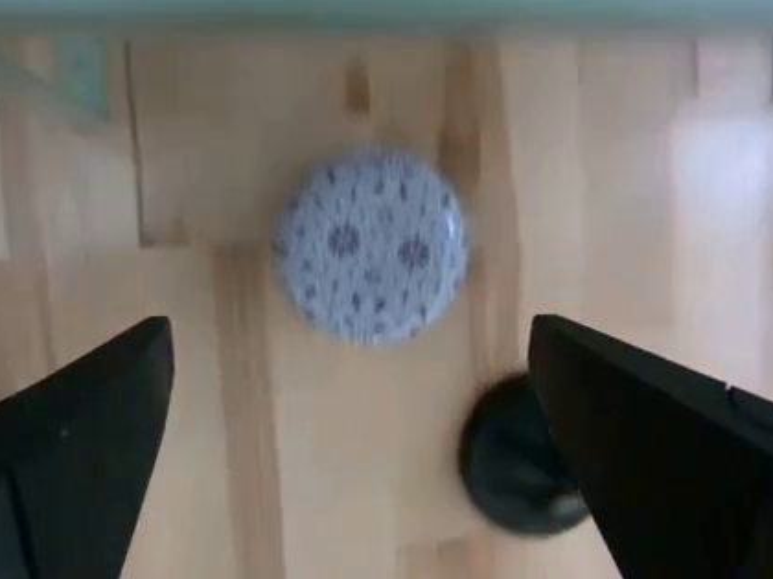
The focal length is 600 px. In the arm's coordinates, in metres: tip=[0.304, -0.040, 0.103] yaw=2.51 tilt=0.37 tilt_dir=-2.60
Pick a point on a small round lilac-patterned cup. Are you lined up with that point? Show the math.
Small round lilac-patterned cup: pixel (372, 234)
Where the gripper would land: (308, 303)
Offset right in the image ≈ 0.019 m
Offset up in the image ≈ 0.021 m
Image right, in the arm's axes = (cos(yaw), sin(yaw)) = (cos(2.51), sin(2.51)) = (-0.807, 0.590)
Image up, in the arm's axes = (-sin(yaw), cos(yaw)) = (-0.590, -0.807)
Move = offset right × image right + offset up × image up = 0.019 × (-0.807, 0.590) + 0.021 × (-0.590, -0.807) = (-0.028, -0.006) m
New position = tip + move = (0.304, -0.040) + (-0.028, -0.006) = (0.276, -0.046) m
Length of the move = √((-0.028)² + (-0.006)²) = 0.029 m
Lined up (within 0.02 m)? 0.029 ≥ 0.02, so no
